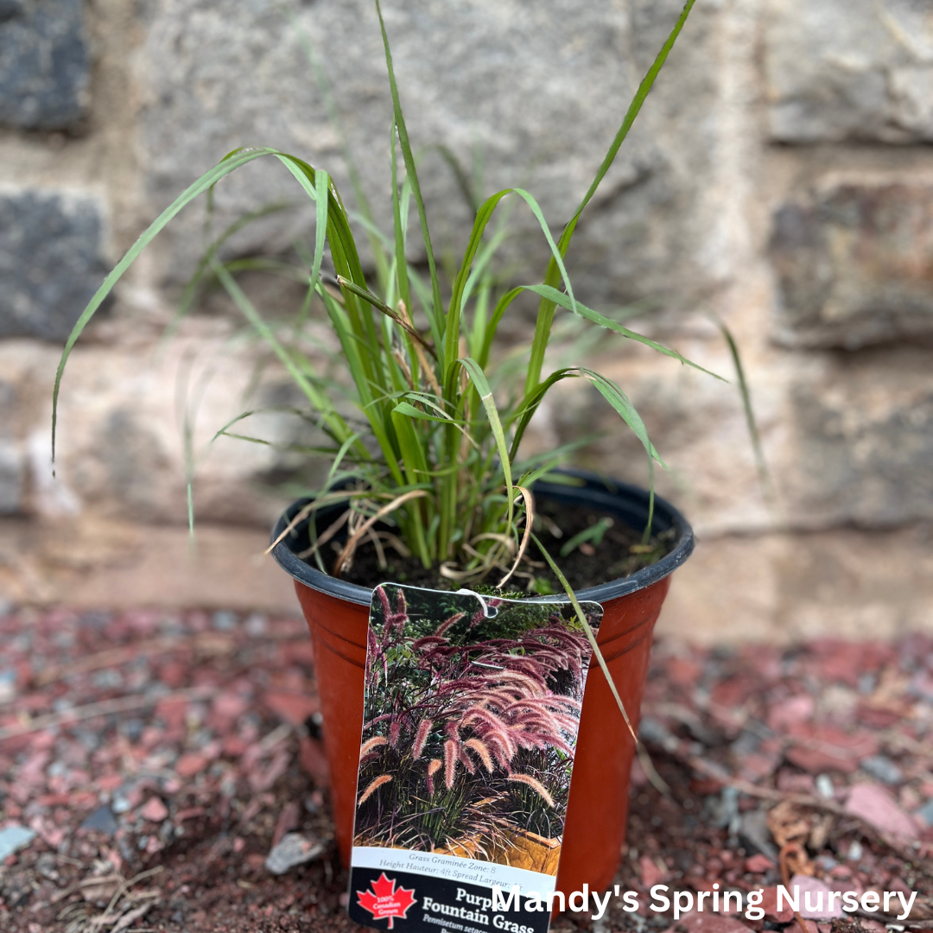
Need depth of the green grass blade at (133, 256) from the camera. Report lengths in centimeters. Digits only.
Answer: 39.1
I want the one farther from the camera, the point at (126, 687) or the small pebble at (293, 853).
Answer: point at (126, 687)
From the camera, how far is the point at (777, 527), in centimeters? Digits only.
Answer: 67.3
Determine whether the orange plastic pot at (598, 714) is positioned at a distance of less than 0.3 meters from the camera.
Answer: no
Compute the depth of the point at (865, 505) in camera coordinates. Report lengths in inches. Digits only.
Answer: 26.2
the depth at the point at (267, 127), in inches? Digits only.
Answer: 23.7
